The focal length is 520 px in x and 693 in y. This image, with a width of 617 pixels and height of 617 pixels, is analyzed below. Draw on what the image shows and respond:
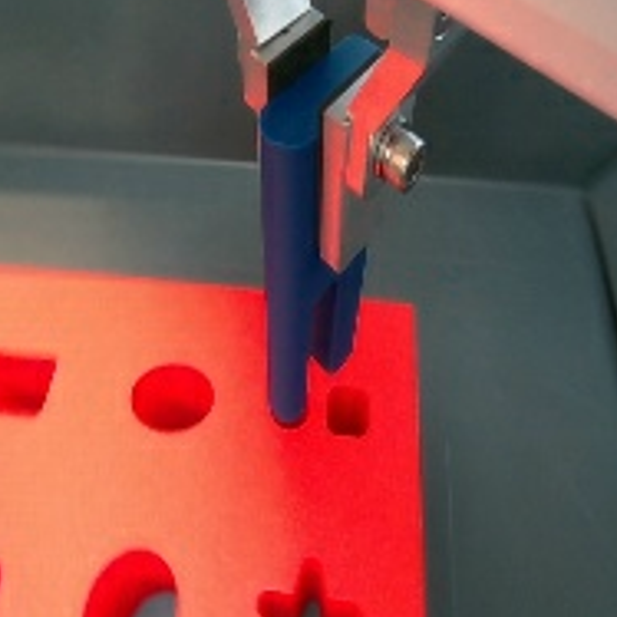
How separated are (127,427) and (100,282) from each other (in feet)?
0.22

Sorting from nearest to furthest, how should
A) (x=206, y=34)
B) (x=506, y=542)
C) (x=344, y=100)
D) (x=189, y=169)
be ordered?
(x=344, y=100) → (x=506, y=542) → (x=206, y=34) → (x=189, y=169)

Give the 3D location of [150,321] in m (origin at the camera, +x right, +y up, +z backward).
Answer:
(-0.076, -0.005, -0.246)

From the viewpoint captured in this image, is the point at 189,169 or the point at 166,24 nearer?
the point at 166,24

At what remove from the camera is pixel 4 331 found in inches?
9.56

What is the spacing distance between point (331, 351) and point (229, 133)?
20.5cm

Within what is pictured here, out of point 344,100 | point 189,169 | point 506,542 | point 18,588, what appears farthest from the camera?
point 189,169

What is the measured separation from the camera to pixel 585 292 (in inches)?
12.50

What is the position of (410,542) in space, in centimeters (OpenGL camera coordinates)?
(4.0, -6.8, -20.0)

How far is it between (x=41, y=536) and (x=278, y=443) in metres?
0.10

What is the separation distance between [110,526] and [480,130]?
0.28m

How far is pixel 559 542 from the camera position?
24.9 centimetres

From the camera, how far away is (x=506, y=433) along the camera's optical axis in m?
0.28

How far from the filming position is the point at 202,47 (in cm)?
33.0

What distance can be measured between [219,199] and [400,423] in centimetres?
18.9

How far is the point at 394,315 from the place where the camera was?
25.0 cm

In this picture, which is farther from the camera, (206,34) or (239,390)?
(206,34)

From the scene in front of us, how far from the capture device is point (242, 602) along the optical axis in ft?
0.62

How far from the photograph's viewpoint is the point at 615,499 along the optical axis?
0.851ft

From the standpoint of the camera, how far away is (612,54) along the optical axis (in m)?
0.06

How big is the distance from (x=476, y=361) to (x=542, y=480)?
58 millimetres

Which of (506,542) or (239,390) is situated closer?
(239,390)

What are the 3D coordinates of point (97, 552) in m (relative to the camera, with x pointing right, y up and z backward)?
(-0.082, -0.072, -0.196)
